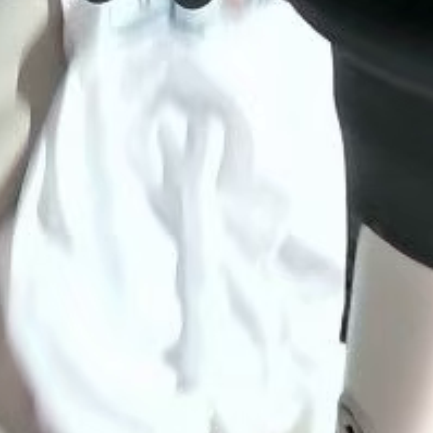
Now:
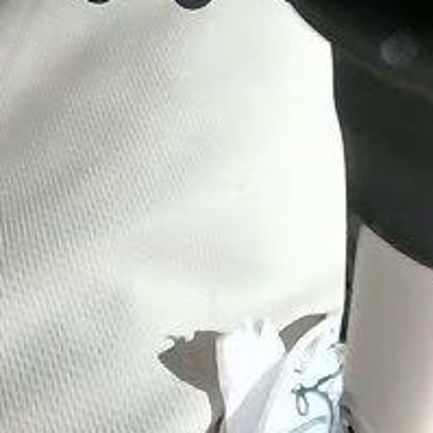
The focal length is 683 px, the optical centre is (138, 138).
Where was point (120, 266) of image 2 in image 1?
out of view
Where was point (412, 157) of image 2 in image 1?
on the gripper
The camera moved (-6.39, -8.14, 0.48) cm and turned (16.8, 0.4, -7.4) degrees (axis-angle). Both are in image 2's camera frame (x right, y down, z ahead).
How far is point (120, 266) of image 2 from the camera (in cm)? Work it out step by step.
Match in image 1: out of view, so can't triangulate
Depth ≈ 32.8 cm
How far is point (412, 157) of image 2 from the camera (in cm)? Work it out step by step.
Match in image 1: it moves with the camera, so can't triangulate
Depth ≈ 7.5 cm
